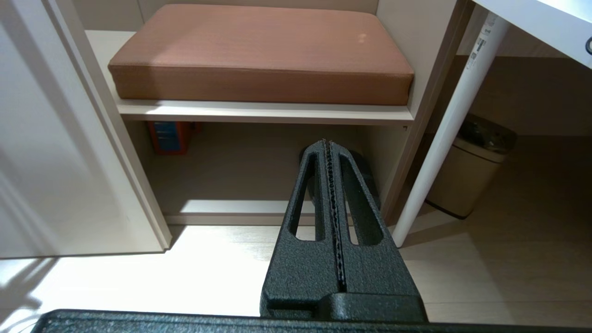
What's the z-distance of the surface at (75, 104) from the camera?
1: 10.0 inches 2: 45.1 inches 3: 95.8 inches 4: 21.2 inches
4: 21.2 inches
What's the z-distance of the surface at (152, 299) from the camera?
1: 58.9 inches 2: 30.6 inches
2: 30.6 inches
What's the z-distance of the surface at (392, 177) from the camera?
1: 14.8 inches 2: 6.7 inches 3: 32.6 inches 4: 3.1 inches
3: 32.6 inches
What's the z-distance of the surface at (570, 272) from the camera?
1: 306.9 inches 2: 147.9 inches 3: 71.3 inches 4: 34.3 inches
4: 34.3 inches
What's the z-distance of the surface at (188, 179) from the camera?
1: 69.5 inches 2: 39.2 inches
2: 39.2 inches
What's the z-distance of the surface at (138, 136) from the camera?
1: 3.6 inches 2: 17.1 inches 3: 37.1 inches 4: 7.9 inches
3: 37.1 inches
